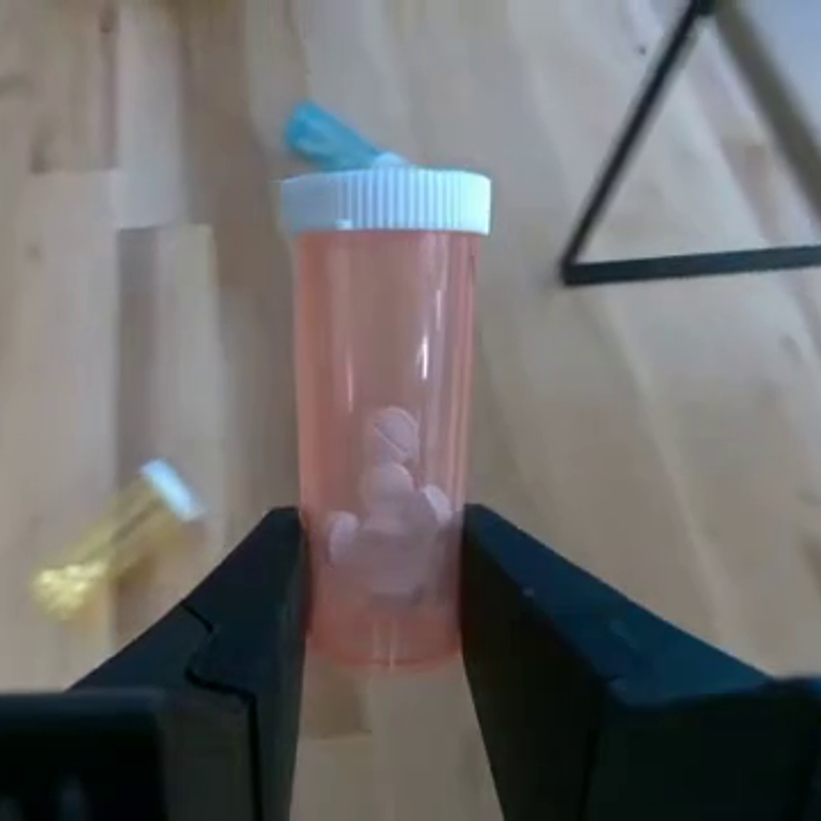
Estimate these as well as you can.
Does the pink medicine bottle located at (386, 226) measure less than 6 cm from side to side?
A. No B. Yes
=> B.
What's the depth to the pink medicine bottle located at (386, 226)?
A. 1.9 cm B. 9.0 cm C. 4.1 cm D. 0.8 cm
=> B.
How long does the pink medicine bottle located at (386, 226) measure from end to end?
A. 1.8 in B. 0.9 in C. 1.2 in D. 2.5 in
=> D.
